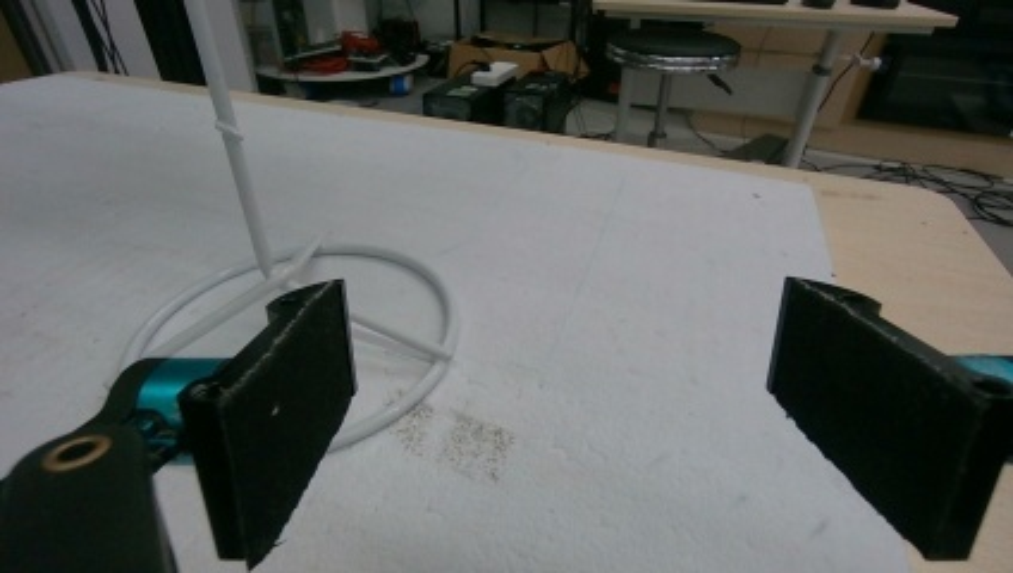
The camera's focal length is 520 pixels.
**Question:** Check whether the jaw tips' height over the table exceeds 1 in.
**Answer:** Yep

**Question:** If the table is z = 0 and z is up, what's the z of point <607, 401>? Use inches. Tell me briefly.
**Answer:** It's 0.0 in up.

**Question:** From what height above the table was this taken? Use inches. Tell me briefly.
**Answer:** It's 5.7 in up.

